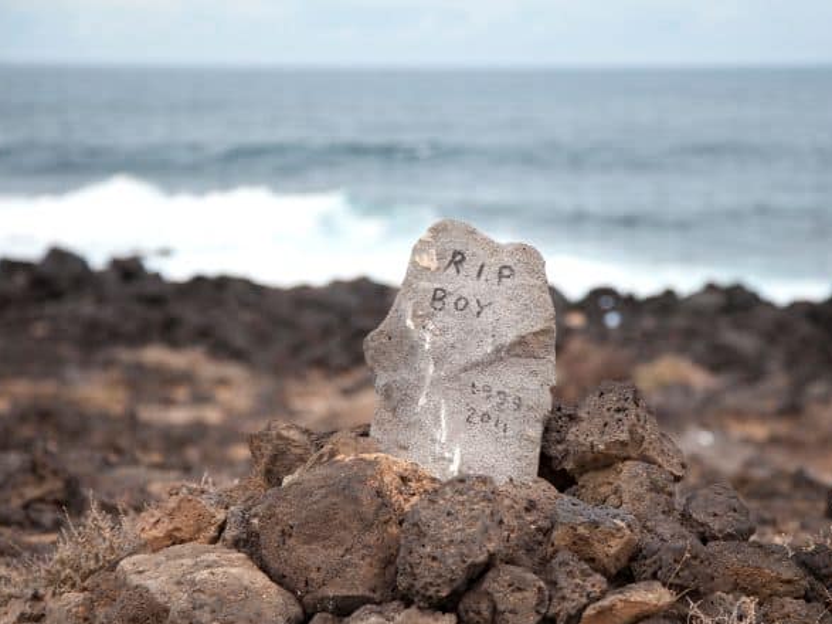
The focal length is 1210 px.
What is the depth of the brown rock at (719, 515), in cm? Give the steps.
Opposite edges: (682, 514), (754, 514)
True size ~ 34.1 cm
Apparent size = 754 - 682 = 72 px
Depth = focal length * true size / apparent size = 1210 * 34.1 / 72 = 573.1 cm
